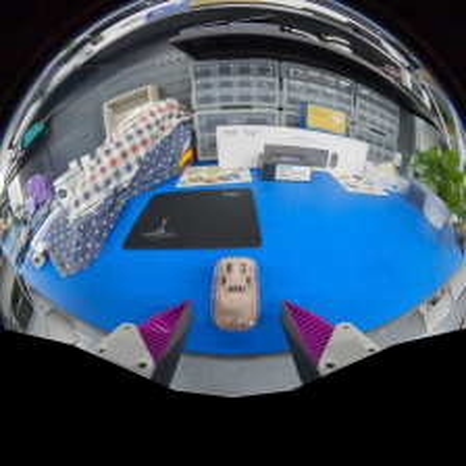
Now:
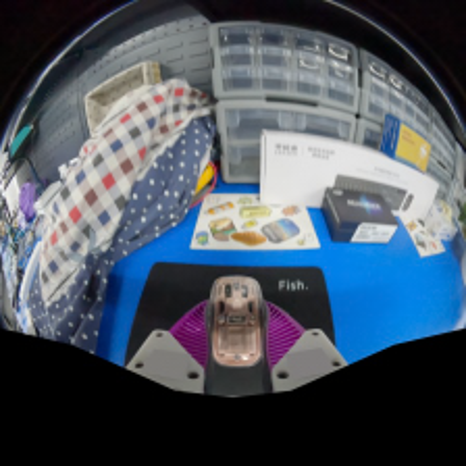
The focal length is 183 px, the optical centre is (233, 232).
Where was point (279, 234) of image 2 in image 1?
[228, 177]
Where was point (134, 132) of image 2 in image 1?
[148, 126]
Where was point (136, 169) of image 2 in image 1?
[148, 145]
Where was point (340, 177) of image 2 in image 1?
[267, 146]
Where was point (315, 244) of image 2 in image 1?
[249, 180]
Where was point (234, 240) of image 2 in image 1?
[201, 182]
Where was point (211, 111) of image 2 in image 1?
[190, 117]
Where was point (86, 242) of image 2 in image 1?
[114, 181]
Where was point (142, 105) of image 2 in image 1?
[152, 112]
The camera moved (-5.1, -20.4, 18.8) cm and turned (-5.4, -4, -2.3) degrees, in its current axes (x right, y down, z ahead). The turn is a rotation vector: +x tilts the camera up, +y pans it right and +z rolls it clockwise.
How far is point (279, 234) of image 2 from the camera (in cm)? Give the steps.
Same point in image 1: (228, 177)
Lens distortion: small
Corrected for the turn = (228, 177) rotated by (5.4, 4, 2.3) degrees = (243, 158)
Parallax in y = 158 - 234 = -76 px
Pixels from centre = 158 - 232 = -74 px
Depth = (focal length * move down - pixels from centre * move ahead) / parallax = (183 * (-20.4) - (-74) * 18.8) / (-76) = (-3733.2 - (-1391.2)) / (-76) = -2342 / (-76) = 30.8 cm
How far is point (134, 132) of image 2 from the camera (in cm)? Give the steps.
Same point in image 1: (148, 126)
Lens distortion: too large to triangulate
Estimated depth: about 22.5 cm
